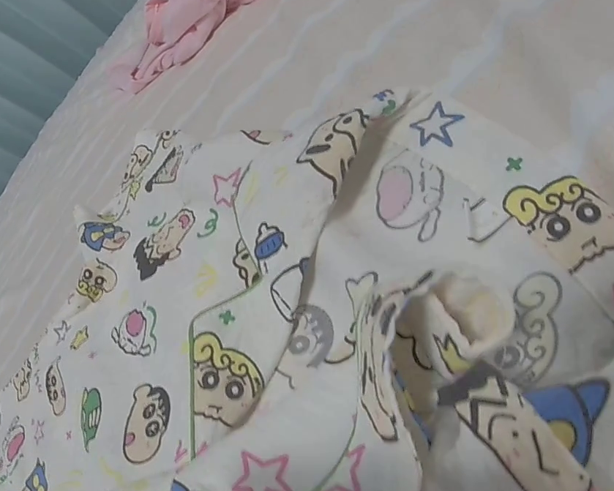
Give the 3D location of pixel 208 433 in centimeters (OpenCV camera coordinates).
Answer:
(-4.3, 8.6, 15.5)

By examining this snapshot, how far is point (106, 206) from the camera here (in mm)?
380

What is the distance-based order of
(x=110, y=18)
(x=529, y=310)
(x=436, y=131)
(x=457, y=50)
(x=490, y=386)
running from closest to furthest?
(x=490, y=386) < (x=529, y=310) < (x=436, y=131) < (x=457, y=50) < (x=110, y=18)

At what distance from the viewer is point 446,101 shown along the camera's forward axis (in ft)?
0.623

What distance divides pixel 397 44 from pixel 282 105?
9.0 cm

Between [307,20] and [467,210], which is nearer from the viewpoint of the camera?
[467,210]

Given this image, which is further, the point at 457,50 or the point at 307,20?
the point at 307,20

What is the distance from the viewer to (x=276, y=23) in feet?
1.176

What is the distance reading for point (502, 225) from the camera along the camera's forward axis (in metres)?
0.153

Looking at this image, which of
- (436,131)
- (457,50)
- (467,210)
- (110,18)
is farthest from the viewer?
(110,18)

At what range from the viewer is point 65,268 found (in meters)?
0.378

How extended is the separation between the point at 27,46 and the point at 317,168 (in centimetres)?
147.7

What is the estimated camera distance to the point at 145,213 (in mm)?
298

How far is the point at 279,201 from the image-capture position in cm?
19.6

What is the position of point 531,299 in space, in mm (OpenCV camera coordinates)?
(84, 16, 136)

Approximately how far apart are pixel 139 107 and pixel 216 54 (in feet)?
0.473

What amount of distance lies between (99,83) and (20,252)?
0.420m

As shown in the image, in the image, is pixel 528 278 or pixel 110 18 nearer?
pixel 528 278

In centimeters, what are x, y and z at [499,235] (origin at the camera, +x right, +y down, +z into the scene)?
(7.7, -0.7, 15.2)

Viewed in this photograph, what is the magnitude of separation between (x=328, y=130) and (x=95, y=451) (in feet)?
0.775

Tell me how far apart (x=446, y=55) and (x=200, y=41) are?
1.086 ft

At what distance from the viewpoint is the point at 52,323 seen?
311 mm

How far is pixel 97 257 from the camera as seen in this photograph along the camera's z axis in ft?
0.956
